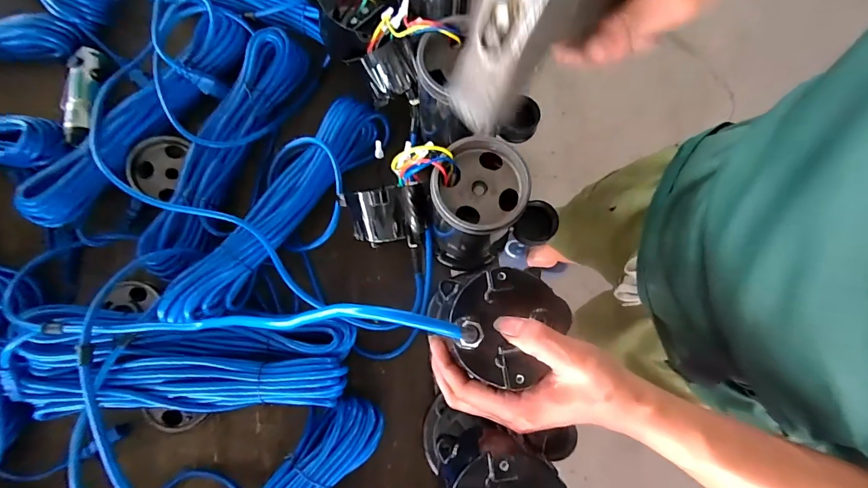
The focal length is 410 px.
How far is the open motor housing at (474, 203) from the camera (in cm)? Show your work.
Endpoints: (473, 136), (473, 269)
Real span ≈ 14.5 cm
Apparent span = 269 − 136 = 133 px
Distance from the camera = focal length × real span ÷ apparent span = 410 × 14.5 ÷ 133 = 44.7 cm
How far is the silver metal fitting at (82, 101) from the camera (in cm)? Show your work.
Endpoints: (88, 47), (68, 144)
Real span ≈ 13.3 cm
Apparent span = √((88 − 68)² + (144 − 47)²) = 99 px
Distance from the camera = focal length × real span ÷ apparent span = 410 × 13.3 ÷ 99 = 55.1 cm
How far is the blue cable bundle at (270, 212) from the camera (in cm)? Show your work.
Endpoints: (369, 108), (176, 321)
Real span ≈ 35.0 cm
Apparent span = √((369 − 176)² + (321 − 108)²) = 287 px
Distance from the camera = focal length × real span ÷ apparent span = 410 × 35.0 ÷ 287 = 50.0 cm
